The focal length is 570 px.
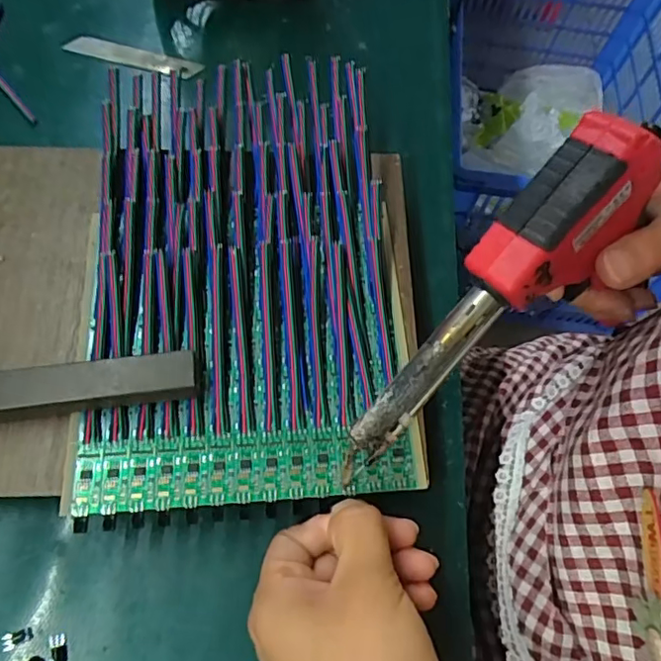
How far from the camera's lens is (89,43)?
410 millimetres

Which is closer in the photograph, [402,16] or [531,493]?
[531,493]

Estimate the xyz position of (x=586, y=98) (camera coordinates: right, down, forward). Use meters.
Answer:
(0.611, -0.554, 1.350)

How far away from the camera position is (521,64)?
1312 millimetres

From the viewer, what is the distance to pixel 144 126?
13.01 inches

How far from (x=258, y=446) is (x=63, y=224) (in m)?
0.167

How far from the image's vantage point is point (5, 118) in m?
0.384

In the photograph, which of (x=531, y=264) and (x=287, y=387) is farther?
(x=287, y=387)

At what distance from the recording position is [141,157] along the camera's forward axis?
1.036ft

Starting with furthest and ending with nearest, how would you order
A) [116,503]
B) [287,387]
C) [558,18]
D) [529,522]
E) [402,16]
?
[558,18] > [402,16] > [529,522] > [287,387] > [116,503]

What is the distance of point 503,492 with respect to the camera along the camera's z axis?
35.6 cm

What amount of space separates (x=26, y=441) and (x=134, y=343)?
0.066m

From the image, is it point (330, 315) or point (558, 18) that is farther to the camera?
point (558, 18)

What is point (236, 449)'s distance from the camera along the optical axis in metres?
0.268

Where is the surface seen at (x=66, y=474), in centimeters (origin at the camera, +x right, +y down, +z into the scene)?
(-12.0, 6.6, 25.8)

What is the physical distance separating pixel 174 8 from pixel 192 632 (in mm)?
441

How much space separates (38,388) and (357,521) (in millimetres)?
155

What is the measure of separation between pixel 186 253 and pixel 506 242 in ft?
0.538

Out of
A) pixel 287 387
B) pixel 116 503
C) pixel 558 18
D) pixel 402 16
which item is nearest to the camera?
pixel 116 503

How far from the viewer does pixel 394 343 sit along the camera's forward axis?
11.64 inches

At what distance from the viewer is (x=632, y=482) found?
24.0 cm

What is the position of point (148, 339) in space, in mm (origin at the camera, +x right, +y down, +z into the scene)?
(-92, 5, 288)

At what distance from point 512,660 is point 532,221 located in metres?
0.245
